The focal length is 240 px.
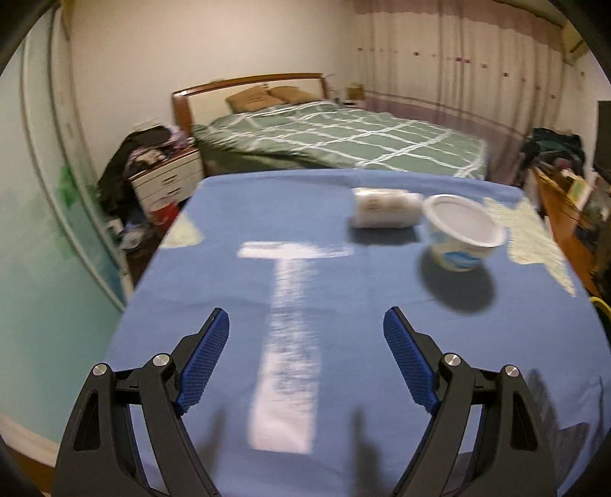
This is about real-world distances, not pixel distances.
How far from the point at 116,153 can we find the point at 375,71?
316.4 cm

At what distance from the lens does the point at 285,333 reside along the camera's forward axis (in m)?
0.173

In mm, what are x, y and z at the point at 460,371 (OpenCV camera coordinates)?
(55, 42, 61)

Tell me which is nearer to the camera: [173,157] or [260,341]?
[260,341]

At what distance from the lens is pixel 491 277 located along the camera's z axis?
19.3 centimetres

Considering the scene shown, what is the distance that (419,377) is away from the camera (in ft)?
0.231

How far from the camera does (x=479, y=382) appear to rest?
57 millimetres

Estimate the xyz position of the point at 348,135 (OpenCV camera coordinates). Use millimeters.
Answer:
(269, -699, 1268)

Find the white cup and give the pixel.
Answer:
(460,233)

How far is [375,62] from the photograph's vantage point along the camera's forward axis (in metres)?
2.300

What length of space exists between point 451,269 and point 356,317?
0.391 ft

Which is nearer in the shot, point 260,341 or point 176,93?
point 260,341

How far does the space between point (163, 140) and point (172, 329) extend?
1792mm

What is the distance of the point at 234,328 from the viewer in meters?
0.176

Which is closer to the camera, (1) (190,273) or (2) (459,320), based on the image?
(2) (459,320)

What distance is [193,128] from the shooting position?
1677 mm

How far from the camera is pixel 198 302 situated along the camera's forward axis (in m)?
0.198

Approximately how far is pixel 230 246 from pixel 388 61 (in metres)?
3.378

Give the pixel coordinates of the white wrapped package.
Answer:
[386, 208]
